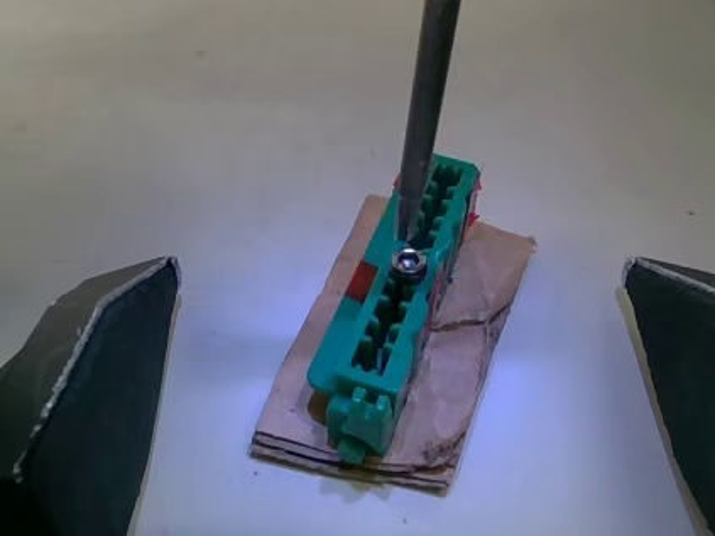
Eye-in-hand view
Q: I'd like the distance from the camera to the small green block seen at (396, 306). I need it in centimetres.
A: 9.0 cm
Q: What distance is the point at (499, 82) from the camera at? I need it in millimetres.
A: 138 mm
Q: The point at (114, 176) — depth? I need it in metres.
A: 0.122 m
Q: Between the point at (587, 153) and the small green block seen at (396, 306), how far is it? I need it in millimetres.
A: 56 mm
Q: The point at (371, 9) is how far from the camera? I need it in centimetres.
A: 15.9 cm
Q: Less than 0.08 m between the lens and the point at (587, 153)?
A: Nope
